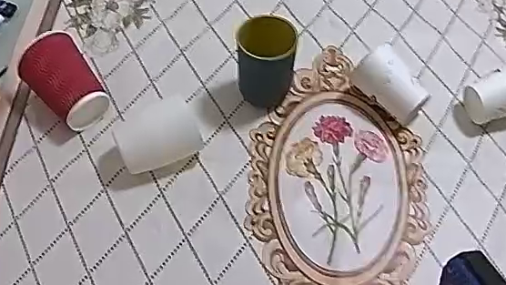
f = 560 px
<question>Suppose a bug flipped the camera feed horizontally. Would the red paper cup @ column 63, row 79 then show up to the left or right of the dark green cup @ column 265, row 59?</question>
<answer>right</answer>
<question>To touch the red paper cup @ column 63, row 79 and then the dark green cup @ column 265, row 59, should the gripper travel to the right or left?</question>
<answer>right</answer>
